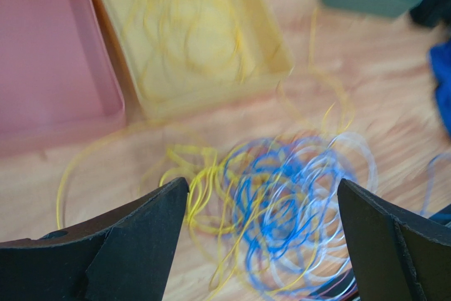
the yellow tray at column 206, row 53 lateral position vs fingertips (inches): left 3.0
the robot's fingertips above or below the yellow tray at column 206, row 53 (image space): below
